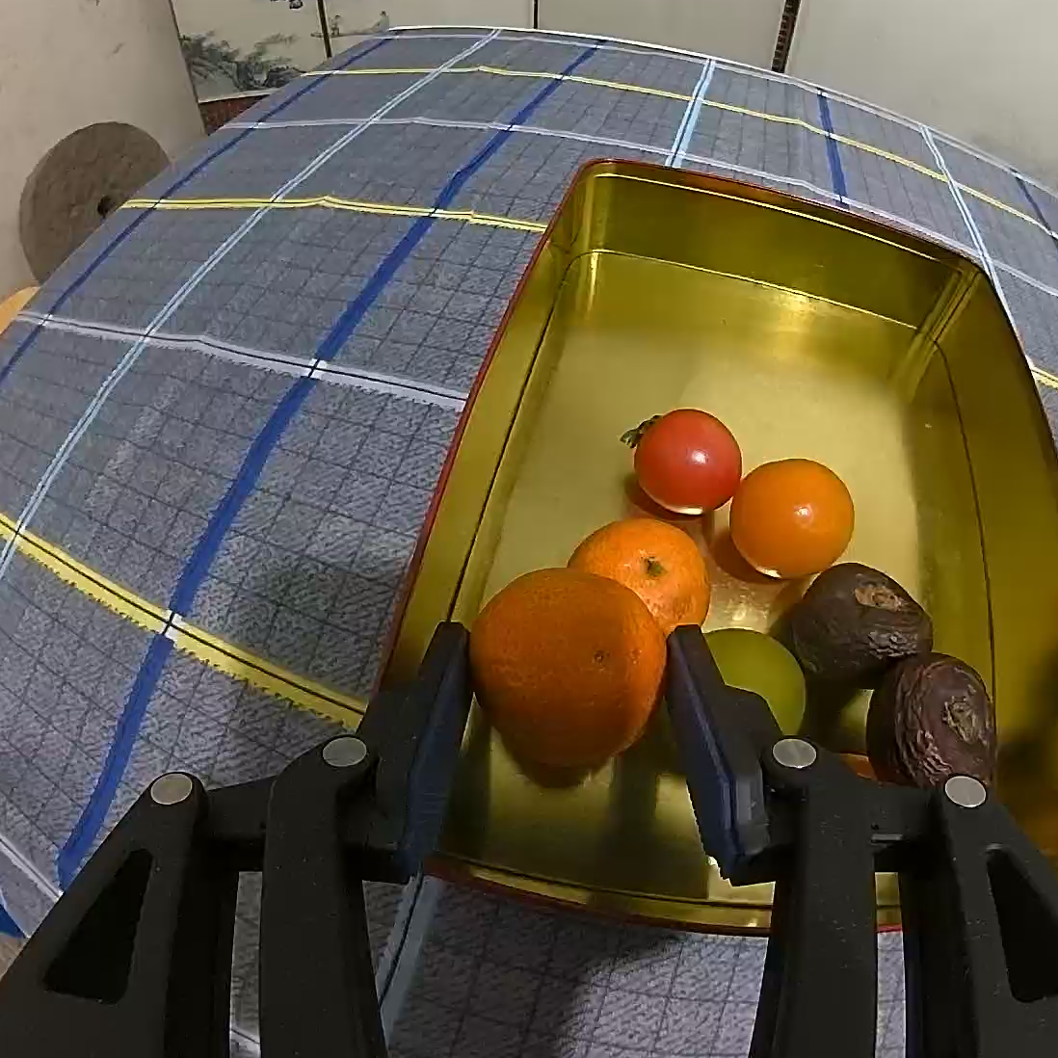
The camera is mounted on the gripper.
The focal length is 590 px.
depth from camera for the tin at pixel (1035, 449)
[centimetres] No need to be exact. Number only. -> 15
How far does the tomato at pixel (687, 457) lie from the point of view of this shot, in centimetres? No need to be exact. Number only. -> 16
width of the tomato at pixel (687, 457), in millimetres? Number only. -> 31
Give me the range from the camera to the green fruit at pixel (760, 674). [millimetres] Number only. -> 125
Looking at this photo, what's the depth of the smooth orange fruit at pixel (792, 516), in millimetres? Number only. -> 150
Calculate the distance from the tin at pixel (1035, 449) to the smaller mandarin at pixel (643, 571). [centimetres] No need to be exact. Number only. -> 14
